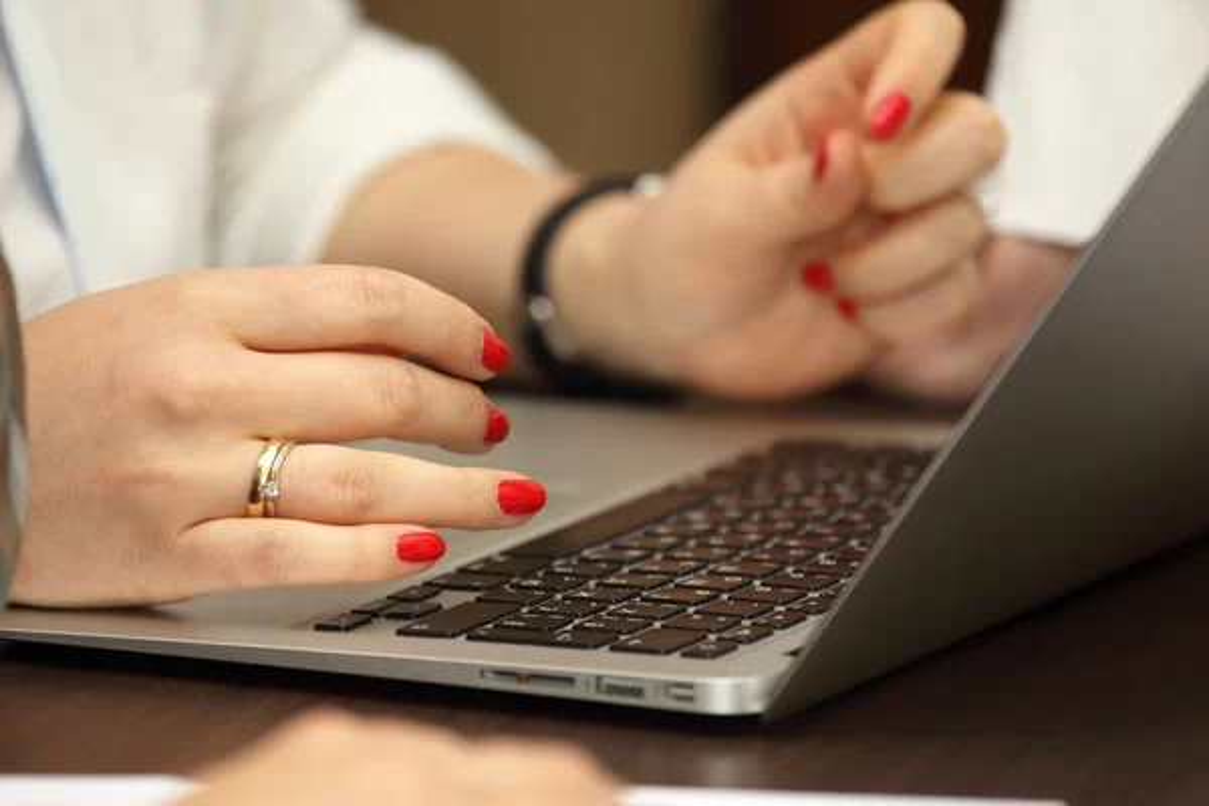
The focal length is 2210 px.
Along its longest axis, how long is the keyboard key at [545, 637]? A rough figure will do. Somewhere around 4 centimeters.
Judging from the image, how far is the gold ring at [269, 478] from the keyboard key at [545, 637]? A rough figure will do. I'd say 9 centimeters.
The laptop keyboard at [678, 563] is how far from the camera? A rough figure will do. It's 61 centimeters away.
